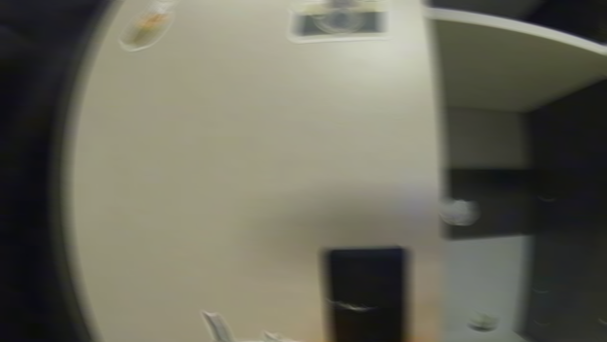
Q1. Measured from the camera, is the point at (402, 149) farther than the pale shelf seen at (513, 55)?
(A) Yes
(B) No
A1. B

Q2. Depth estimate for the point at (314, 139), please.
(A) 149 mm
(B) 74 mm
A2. A

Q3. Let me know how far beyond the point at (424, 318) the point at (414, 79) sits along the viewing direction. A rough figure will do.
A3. 21 mm

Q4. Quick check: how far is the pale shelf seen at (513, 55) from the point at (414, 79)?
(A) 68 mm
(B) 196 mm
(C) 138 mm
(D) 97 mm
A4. B

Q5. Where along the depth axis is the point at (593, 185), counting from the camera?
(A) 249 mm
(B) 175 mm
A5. A

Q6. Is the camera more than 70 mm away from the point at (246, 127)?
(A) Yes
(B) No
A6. A

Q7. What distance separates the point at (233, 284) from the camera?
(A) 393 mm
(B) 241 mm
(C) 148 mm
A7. C

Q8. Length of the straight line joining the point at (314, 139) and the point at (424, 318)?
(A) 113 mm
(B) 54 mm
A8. A

